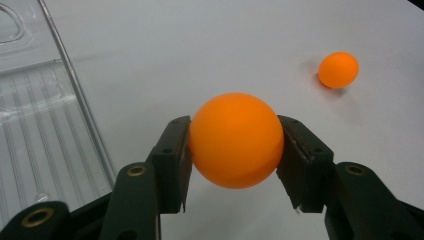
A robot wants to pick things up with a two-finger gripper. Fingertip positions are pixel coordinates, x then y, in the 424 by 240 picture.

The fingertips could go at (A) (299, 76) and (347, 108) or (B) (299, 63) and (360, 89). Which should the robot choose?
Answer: B

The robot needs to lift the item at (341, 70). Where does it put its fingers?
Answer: [[306, 65], [353, 93]]

